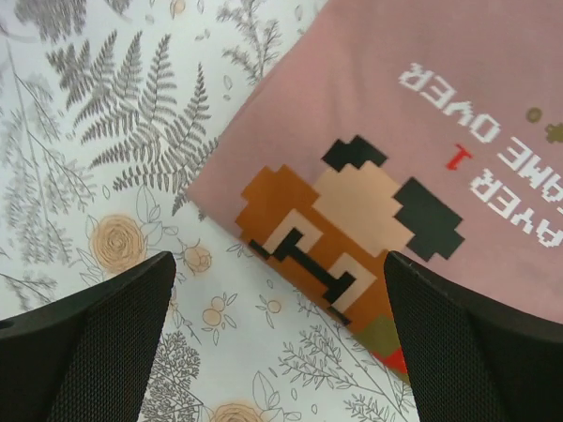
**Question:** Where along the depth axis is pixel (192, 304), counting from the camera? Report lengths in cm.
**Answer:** Close to 24.0 cm.

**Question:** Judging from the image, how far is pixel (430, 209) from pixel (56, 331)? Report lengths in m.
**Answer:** It's about 0.160 m.

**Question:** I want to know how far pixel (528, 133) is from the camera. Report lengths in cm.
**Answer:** It's roughly 17.5 cm from the lens.

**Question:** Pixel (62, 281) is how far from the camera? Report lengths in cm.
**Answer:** I'd say 25.5 cm.

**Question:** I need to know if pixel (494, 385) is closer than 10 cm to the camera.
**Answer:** yep

